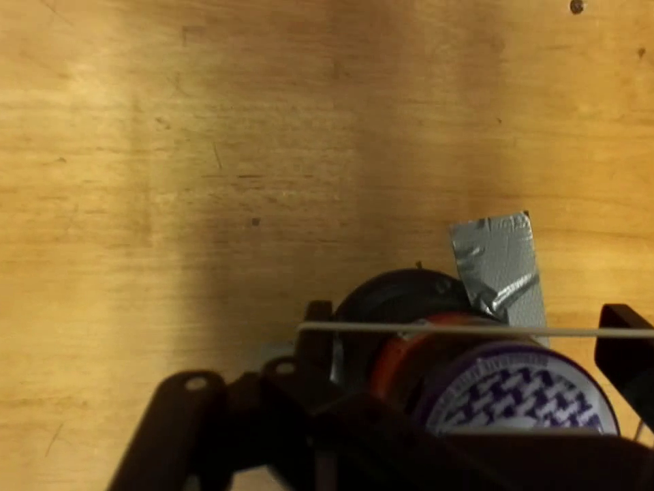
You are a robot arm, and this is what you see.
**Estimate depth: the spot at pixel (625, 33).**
Approximately 27.6 cm.

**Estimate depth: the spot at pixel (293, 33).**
Approximately 26.7 cm.

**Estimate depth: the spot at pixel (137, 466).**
Approximately 8.8 cm.

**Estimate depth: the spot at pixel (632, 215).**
Approximately 28.2 cm.

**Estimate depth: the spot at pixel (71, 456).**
Approximately 26.4 cm.

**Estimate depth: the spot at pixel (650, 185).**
Approximately 28.1 cm.

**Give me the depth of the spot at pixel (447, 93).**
Looks like 27.3 cm.

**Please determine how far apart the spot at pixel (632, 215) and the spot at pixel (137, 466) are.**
About 29.3 cm.

